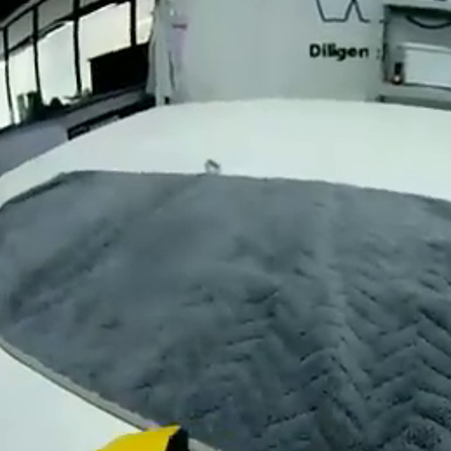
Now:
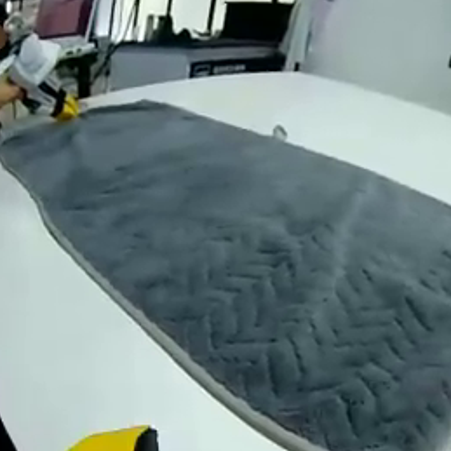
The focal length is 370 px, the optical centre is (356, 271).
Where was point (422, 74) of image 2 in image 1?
[286, 70]
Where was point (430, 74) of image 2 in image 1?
[294, 68]
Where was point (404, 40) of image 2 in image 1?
[262, 44]
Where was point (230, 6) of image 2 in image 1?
[93, 62]
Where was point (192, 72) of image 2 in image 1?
[70, 137]
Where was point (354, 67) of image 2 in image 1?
[221, 84]
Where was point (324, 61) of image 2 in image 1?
[190, 88]
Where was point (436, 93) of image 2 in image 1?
[304, 84]
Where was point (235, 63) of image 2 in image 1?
[109, 116]
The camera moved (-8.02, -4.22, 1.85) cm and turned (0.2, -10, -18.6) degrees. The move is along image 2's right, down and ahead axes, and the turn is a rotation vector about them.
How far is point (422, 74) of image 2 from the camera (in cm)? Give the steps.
In image 1: (286, 70)
Lens distortion: too large to triangulate
Depth by eye ≈ 250.1 cm
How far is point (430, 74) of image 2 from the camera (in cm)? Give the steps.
In image 1: (294, 68)
Lens distortion: too large to triangulate
Depth by eye ≈ 247.9 cm
